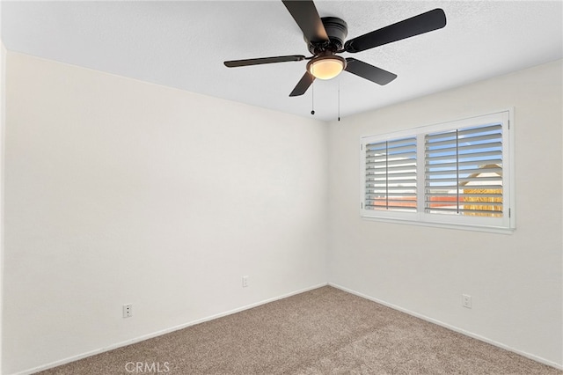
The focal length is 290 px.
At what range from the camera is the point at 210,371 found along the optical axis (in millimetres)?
2227

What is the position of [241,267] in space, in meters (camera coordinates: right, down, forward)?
(-0.47, 0.94, 3.36)

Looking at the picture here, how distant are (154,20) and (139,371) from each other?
2.52 meters

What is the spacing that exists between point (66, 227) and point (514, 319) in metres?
3.88

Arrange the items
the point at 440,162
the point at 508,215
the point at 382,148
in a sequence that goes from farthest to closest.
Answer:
the point at 382,148, the point at 440,162, the point at 508,215

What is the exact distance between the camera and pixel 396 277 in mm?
3395

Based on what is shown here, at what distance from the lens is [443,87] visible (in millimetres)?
2857

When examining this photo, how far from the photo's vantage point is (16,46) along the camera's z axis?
6.74 feet

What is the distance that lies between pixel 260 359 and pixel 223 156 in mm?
2037

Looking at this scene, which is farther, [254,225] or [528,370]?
[254,225]

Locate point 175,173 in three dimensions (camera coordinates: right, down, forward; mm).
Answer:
(-1073, -138, 2885)

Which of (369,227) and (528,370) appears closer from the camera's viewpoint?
(528,370)

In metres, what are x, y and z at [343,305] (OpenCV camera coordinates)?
(0.75, 1.44, 3.46)

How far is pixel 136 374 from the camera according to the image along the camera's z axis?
2.18 metres

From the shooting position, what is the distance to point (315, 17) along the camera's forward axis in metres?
1.32

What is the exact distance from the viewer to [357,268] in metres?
3.84

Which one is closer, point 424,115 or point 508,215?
point 508,215

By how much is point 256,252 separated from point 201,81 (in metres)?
2.02

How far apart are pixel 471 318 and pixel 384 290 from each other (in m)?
0.95

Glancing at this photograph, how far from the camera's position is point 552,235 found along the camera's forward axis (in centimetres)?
230

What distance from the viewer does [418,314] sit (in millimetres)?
3168

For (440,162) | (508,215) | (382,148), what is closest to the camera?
(508,215)

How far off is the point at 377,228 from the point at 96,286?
120 inches
